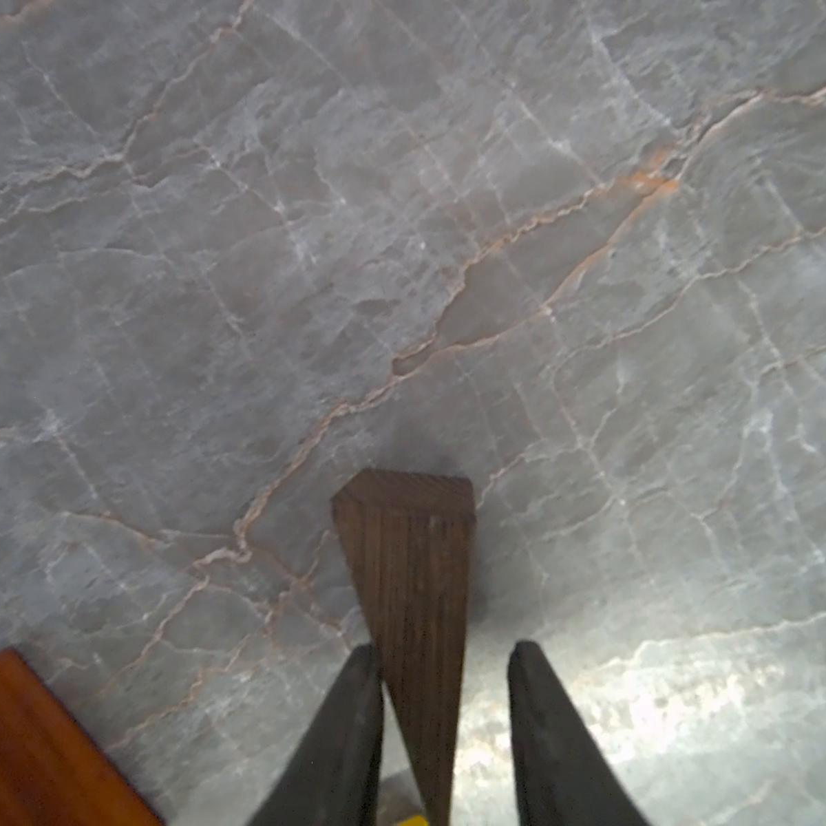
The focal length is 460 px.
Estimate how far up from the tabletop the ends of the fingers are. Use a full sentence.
The tool tip's height over the tabletop is 1.6 centimetres.
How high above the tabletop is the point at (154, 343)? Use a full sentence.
Measured up from the tabletop, the point at (154, 343) is at 0.0 centimetres.
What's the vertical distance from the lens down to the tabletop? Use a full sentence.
The camera is 10.7 centimetres above the tabletop.
